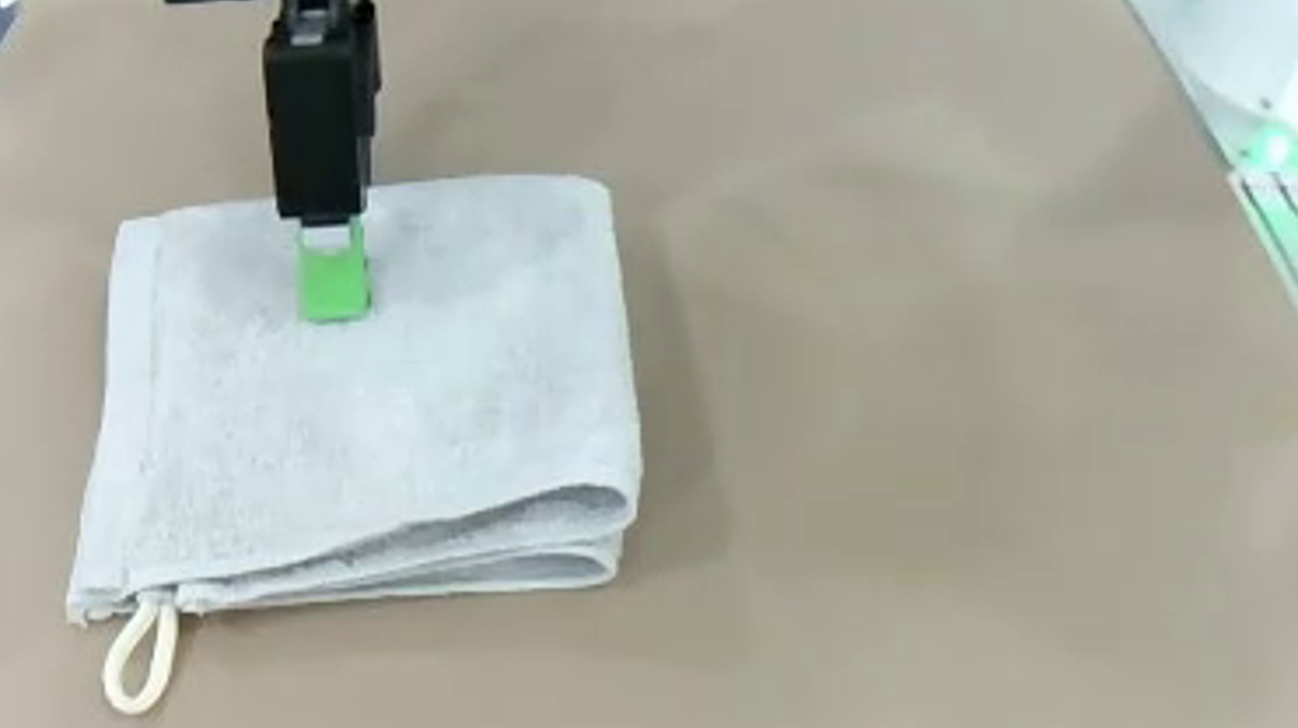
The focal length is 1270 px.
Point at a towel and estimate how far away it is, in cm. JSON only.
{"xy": [432, 446], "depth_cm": 42.5}
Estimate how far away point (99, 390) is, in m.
0.447
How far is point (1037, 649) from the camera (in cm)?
37.9
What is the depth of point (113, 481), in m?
0.414
